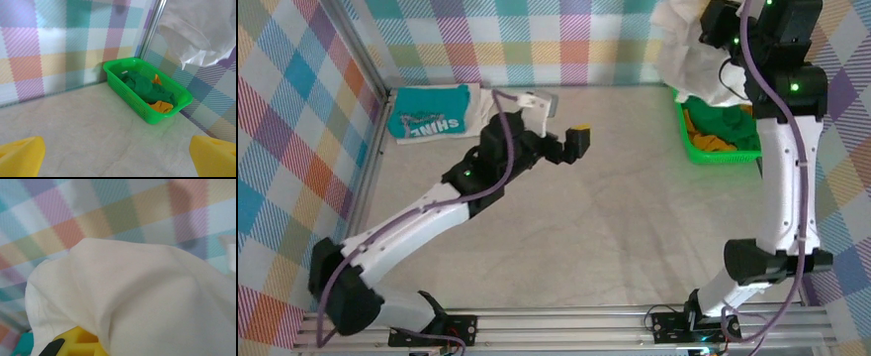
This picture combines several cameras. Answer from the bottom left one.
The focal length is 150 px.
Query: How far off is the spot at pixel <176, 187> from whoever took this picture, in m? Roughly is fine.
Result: 0.35 meters
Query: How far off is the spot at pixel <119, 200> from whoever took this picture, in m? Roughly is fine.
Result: 0.39 meters
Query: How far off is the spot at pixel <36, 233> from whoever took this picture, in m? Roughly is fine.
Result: 0.47 meters
